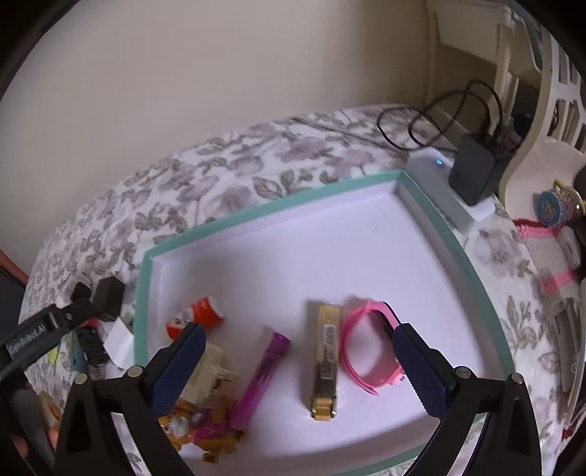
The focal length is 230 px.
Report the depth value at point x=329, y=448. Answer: 118 mm from the camera.
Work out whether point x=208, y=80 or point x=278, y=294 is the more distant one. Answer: That's point x=208, y=80.
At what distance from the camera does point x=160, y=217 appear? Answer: 279 mm, roughly.
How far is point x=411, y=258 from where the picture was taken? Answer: 184 mm.
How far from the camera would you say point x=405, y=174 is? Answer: About 198 mm from the camera.
